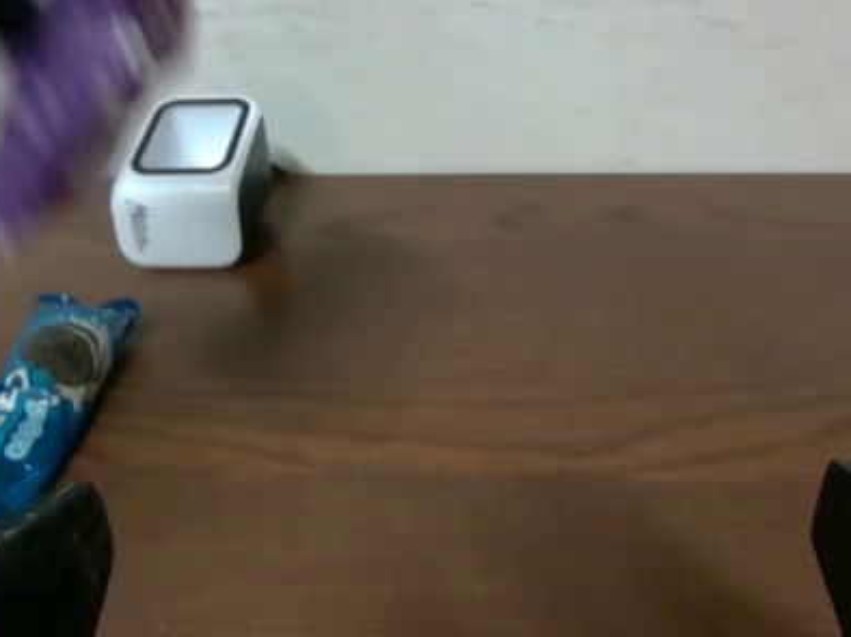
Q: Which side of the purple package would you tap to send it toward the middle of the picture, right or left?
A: left
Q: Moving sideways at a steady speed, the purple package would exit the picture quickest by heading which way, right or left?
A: left
